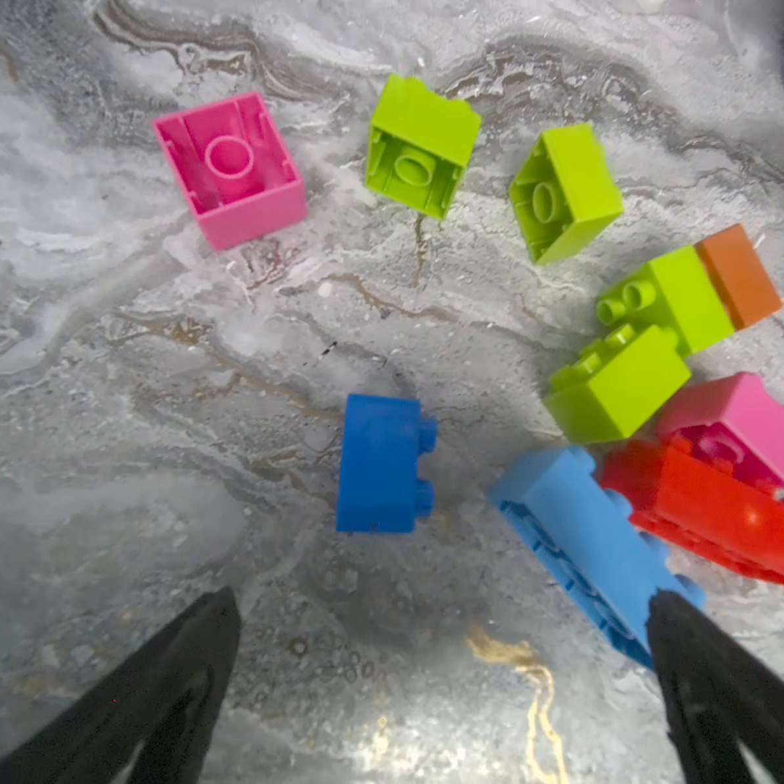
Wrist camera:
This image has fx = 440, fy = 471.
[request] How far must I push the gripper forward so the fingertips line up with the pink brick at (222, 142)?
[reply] 3.2 in
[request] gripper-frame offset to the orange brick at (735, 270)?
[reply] right: 4.0 in; up: 1.9 in; forward: 3.4 in
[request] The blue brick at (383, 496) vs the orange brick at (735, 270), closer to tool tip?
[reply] the blue brick
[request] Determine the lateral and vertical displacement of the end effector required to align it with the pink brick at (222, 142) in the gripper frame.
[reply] left: 2.5 in; up: 3.4 in
